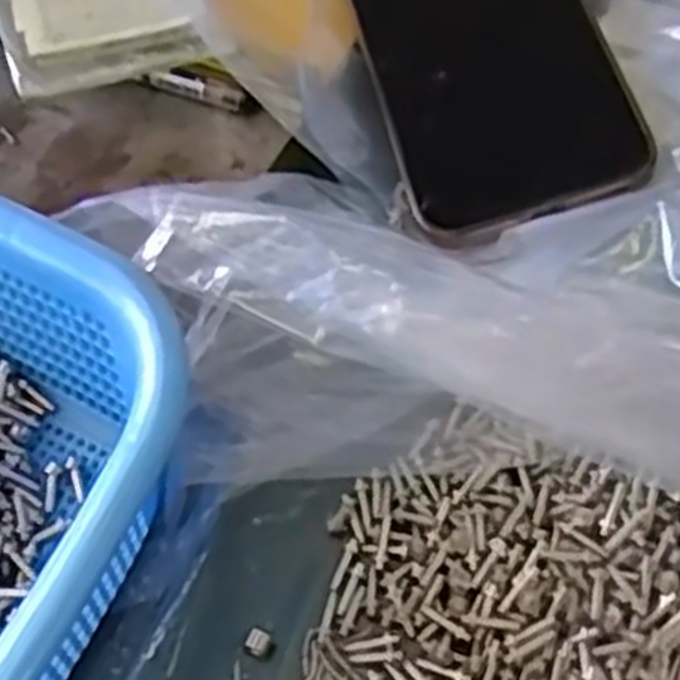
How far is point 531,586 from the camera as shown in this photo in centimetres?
28.8

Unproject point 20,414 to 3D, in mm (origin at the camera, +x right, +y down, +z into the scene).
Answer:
(-98, 23, 327)

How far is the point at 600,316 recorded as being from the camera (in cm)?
30.7

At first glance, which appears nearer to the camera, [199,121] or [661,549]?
[661,549]

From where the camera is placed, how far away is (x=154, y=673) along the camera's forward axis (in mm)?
280

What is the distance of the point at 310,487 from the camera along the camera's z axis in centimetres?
30.8

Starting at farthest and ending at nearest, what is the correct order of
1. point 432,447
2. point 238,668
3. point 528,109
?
point 528,109, point 432,447, point 238,668

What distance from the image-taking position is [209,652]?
0.286 m

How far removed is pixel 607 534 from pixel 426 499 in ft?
0.167

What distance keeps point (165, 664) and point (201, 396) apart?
74 millimetres

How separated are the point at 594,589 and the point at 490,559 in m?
0.028

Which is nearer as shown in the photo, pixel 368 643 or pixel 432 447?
pixel 368 643

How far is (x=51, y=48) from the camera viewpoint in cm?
36.3

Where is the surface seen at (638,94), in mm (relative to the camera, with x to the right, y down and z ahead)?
(97, -80, 348)

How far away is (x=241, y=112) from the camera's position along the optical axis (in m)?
0.373

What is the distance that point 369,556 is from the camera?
0.301 metres

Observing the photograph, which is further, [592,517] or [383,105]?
[383,105]

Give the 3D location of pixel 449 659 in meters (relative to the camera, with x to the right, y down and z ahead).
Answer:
(0.029, 0.084, 0.283)

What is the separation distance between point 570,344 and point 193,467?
11.2 cm

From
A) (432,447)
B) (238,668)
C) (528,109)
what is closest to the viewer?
(238,668)

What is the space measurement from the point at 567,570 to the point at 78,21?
0.245 m

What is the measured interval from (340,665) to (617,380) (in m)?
0.111

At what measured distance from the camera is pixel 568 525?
296mm
